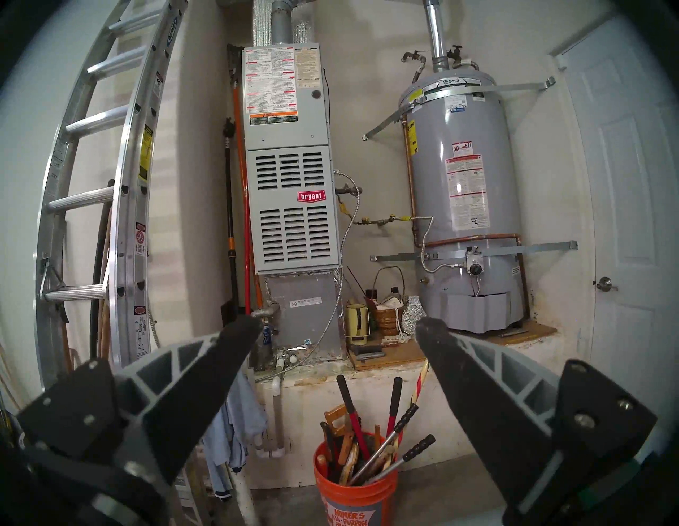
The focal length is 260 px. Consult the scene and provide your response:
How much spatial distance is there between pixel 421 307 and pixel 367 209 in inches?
30.59

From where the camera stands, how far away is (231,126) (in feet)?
5.205

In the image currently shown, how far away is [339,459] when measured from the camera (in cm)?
91.4

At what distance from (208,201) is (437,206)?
119.5cm

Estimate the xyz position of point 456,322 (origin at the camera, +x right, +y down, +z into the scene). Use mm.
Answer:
(605, 311, 1289)

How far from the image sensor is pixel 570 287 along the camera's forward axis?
1.155 m

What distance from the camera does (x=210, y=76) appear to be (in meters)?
1.290

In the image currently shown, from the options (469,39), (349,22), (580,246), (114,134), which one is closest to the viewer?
(114,134)

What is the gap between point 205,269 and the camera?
46.61 inches

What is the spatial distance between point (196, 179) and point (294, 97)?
1.885ft

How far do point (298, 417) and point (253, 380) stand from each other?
9.91 inches

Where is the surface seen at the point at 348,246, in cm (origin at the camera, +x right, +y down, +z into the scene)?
(7.3, -11.4, 180.9)

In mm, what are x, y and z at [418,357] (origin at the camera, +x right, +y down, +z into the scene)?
(367, 433, 1149)

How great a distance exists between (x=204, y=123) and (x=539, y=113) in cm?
179.3

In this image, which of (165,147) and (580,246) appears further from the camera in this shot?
(580,246)

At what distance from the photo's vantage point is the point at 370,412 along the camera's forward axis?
3.549 feet

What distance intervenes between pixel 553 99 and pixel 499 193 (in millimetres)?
592

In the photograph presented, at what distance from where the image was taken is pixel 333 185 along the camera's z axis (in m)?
1.064

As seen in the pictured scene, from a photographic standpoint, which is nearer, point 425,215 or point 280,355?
point 280,355

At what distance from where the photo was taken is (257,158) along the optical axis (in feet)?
3.350

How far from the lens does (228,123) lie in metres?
1.573

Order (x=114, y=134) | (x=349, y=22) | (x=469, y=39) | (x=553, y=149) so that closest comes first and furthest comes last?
(x=114, y=134), (x=553, y=149), (x=469, y=39), (x=349, y=22)

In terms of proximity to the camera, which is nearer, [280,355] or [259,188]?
[259,188]
